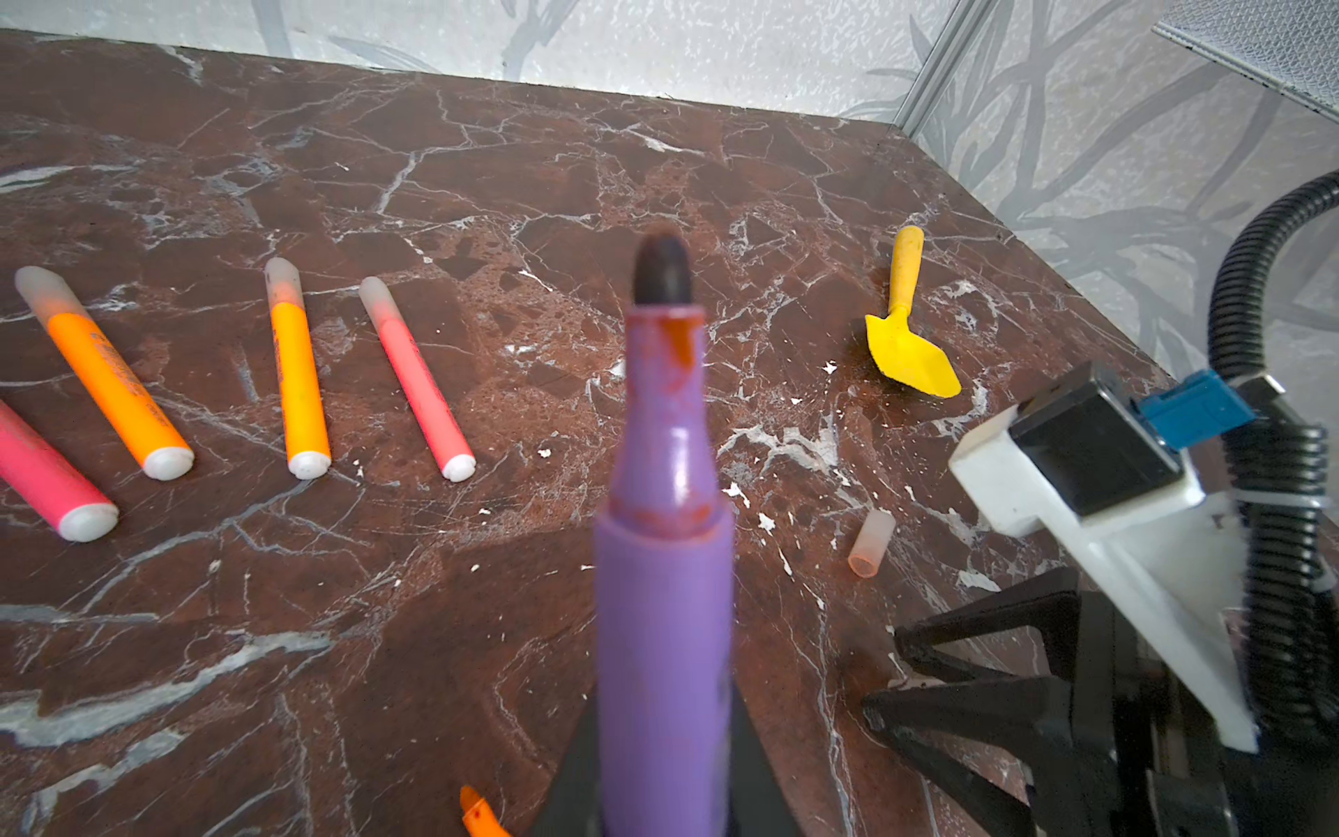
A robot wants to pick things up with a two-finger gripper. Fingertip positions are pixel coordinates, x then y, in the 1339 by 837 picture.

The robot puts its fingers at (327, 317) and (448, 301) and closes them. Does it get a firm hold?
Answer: No

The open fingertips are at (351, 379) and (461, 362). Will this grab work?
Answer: Yes

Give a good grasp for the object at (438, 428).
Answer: [[375, 389], [447, 367]]

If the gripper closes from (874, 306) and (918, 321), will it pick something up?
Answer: Yes

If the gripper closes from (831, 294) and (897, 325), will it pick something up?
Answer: No

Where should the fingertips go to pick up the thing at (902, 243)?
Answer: [[863, 303], [929, 335]]

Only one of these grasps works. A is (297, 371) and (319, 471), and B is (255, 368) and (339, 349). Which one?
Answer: B

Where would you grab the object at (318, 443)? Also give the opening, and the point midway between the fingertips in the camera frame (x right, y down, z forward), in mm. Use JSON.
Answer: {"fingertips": [[255, 372], [340, 356]], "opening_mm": 36, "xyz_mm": [-191, -25, 243]}

